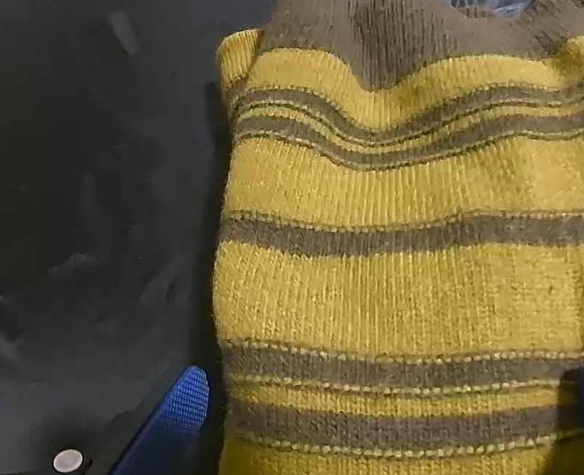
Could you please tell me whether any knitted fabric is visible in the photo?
Yes, knitted fabric is visible.
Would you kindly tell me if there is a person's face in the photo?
No, there is no face in view.
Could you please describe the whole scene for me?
A striped knitted item in mustard yellow and greyish brown lies on a dark surface. A black and blue gripper finger with a round, light-coloured fastener reaches in from the bottom left.
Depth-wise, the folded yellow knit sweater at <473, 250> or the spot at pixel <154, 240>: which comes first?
the folded yellow knit sweater at <473, 250>
